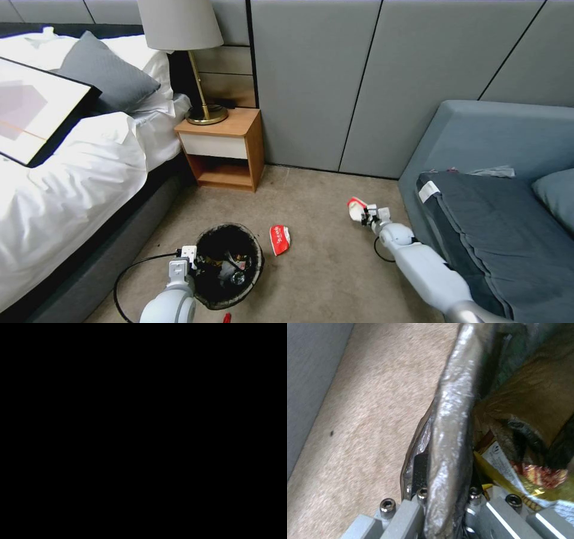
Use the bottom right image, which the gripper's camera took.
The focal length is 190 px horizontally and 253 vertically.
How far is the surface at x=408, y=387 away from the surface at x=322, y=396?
28.9cm
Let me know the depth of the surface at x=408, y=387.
57.3cm
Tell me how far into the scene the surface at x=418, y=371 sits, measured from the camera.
58.7cm
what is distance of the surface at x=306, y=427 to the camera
55.8cm
